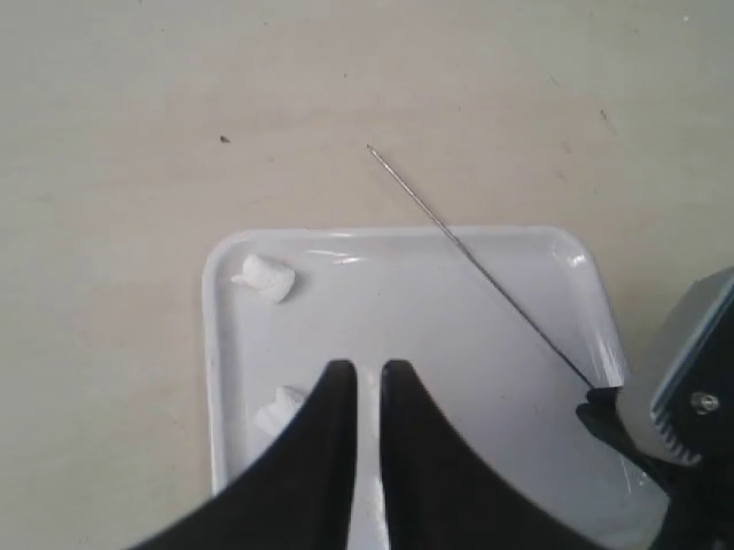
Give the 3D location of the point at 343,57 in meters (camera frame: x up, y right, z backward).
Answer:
(0.139, -0.016, -0.409)

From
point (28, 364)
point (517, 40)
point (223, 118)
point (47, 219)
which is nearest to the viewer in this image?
point (28, 364)

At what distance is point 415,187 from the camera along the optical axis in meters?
0.384

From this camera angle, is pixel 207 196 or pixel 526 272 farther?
pixel 526 272

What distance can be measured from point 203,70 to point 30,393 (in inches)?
8.46

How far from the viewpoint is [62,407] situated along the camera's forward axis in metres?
0.268

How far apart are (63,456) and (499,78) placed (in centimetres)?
38.8

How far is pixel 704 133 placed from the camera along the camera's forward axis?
1.663ft

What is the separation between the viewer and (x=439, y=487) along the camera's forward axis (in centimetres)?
7.2

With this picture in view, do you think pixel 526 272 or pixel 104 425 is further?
pixel 526 272

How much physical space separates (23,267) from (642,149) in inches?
17.81

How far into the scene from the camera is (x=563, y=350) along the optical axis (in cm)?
36.5

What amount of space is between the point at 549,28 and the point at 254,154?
30.4 cm

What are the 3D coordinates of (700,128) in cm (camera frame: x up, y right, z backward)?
(10.8, 29.8, -50.8)

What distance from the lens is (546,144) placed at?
0.440 metres

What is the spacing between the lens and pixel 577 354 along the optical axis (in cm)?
36.6

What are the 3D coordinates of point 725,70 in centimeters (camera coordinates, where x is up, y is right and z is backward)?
(17.6, 35.1, -55.7)

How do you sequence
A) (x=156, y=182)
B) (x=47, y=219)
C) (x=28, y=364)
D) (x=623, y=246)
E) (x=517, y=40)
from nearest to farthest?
(x=28, y=364) < (x=47, y=219) < (x=156, y=182) < (x=623, y=246) < (x=517, y=40)

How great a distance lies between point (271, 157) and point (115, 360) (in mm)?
151

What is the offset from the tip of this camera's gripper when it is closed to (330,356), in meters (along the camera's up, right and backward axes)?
(-0.028, -0.021, -0.195)

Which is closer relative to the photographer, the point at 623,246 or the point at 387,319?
the point at 387,319

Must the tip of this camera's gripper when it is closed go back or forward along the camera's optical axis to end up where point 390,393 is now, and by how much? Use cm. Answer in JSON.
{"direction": "back", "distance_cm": 2.0}

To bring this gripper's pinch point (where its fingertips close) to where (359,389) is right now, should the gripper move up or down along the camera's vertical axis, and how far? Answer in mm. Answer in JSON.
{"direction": "down", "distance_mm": 45}

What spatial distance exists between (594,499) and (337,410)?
0.299 m

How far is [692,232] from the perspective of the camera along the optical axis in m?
0.451

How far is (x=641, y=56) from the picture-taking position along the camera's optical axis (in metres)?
0.524

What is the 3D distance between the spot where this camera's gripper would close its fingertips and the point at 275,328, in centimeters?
19.9
